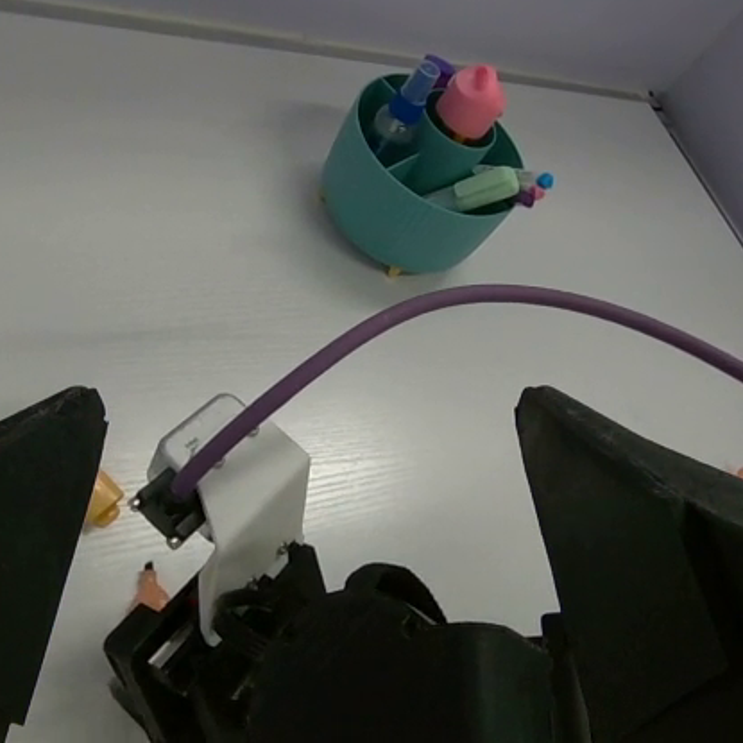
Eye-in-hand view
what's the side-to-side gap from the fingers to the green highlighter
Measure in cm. right 12.0cm
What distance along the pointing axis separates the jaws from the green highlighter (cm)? roughly 31.4cm
